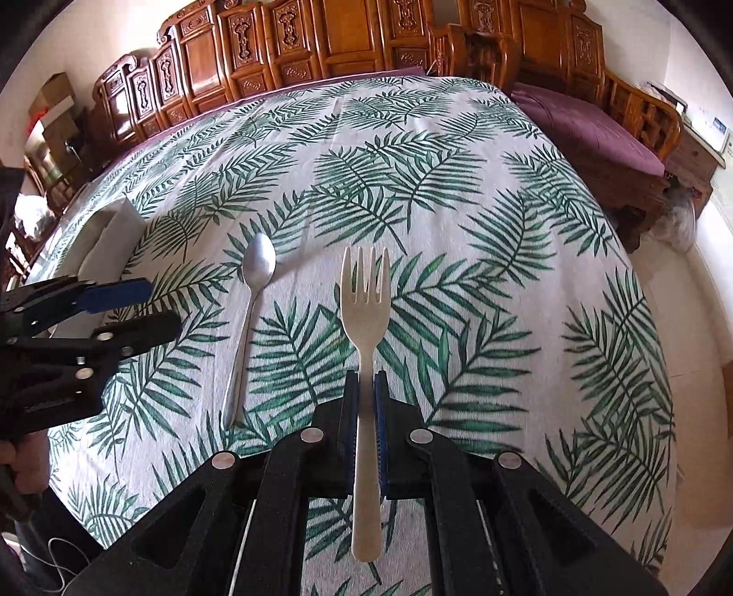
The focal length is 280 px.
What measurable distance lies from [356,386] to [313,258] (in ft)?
0.416

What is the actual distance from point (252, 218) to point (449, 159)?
0.209 metres

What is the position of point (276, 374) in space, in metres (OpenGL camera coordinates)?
(-0.056, -0.047, -0.165)

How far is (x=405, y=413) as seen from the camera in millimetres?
93

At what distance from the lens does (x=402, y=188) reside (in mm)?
246

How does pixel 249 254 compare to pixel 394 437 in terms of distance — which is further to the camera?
pixel 249 254

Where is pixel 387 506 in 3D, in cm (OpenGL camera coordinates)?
(1.1, -10.7, -11.7)

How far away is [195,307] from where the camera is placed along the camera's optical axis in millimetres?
202

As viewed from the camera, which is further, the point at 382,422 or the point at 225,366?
the point at 225,366

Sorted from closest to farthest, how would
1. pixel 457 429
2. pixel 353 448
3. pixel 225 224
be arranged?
pixel 353 448, pixel 457 429, pixel 225 224

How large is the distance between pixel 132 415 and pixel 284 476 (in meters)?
0.196

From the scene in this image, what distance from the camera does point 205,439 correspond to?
0.473 feet

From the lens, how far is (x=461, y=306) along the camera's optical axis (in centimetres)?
17.5

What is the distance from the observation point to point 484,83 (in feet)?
1.452

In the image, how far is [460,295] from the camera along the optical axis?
179 mm

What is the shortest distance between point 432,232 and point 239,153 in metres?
0.315

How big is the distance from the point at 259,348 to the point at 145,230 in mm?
280

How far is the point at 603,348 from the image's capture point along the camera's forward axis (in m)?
0.143

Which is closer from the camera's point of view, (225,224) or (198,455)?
(198,455)

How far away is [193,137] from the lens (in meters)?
0.466

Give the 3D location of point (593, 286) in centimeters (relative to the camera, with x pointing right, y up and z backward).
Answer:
(17.7, 1.1, -17.0)

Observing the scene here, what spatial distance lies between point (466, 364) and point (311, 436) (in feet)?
0.351

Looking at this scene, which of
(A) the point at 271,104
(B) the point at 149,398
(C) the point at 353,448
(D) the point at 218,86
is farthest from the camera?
(D) the point at 218,86
